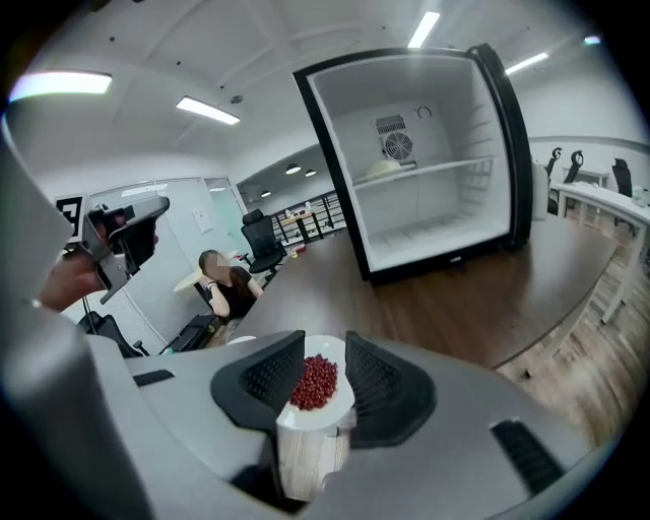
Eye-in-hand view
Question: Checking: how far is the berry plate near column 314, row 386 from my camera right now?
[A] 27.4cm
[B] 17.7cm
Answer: [B]

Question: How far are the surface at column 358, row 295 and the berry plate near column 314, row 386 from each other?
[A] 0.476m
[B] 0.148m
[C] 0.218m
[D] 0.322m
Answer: [C]

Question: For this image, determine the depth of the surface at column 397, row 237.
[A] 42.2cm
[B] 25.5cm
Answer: [A]

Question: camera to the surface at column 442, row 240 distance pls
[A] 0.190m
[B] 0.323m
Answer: [B]

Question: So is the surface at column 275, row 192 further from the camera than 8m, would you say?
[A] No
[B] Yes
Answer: [A]

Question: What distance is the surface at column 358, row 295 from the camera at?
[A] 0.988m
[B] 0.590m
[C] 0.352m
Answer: [C]

